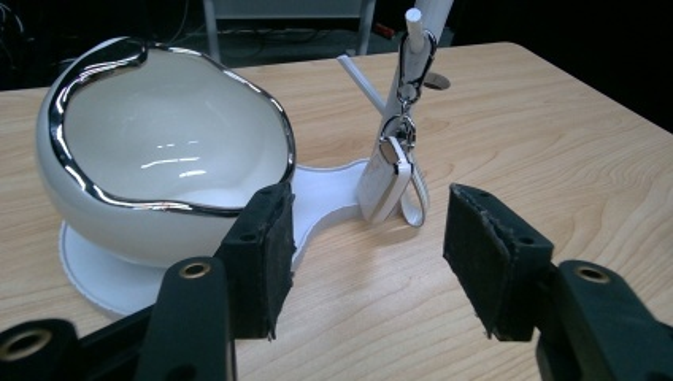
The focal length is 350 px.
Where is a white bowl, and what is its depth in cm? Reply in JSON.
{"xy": [164, 138], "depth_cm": 23.5}
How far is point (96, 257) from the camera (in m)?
0.216
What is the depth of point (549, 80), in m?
0.519
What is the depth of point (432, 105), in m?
0.423
